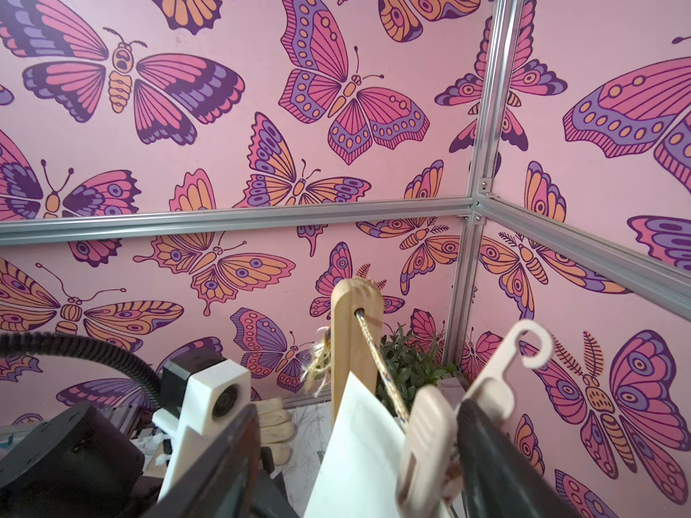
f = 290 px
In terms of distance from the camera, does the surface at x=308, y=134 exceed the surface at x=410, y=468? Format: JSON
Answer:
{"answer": true}
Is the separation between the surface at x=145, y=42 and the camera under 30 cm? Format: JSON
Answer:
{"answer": false}
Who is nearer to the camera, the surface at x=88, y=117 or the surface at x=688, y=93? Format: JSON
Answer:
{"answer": "surface at x=688, y=93"}
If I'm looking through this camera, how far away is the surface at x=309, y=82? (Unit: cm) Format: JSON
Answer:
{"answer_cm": 47.2}
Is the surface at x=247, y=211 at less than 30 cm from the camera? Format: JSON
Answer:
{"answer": false}
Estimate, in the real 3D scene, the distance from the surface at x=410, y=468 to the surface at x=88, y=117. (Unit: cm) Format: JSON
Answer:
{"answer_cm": 59.3}
